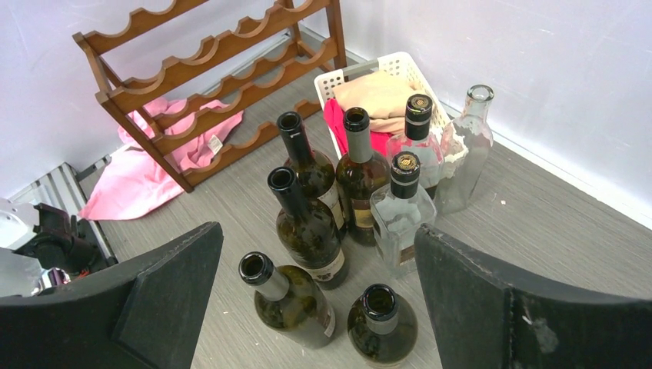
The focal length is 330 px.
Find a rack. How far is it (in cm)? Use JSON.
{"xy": [123, 96], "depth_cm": 50.5}
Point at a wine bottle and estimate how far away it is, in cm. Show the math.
Location: (306, 227)
Edges: (283, 243), (330, 210)
Span in pixels = √((330 - 283)² + (243 - 210)²) = 57 px
True span ≈ 6.9 cm
Depth = focal length × true span / span in pixels = 330 × 6.9 / 57 = 39.9 cm
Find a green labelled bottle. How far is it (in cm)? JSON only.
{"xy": [308, 161], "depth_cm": 41.9}
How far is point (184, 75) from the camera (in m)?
0.535
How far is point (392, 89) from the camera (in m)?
0.630
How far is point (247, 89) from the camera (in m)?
0.627
